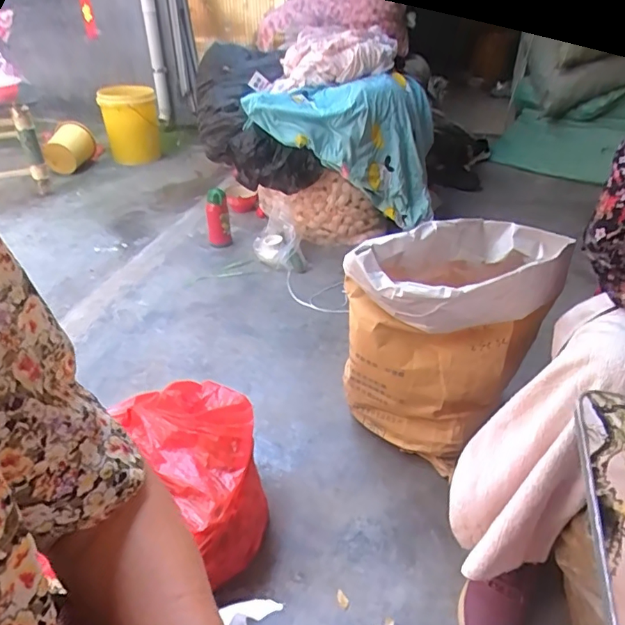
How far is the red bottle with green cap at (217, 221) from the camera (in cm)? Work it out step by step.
Endpoints: (213, 188), (221, 247)
True size ~ 19.9 cm
Size in pixels = sqrt((221 - 213)**2 + (247 - 188)**2) = 60 px
Focal length ~ 500 px
Depth = focal length * true size / size in pixels = 500 * 19.9 / 60 = 165.8 cm
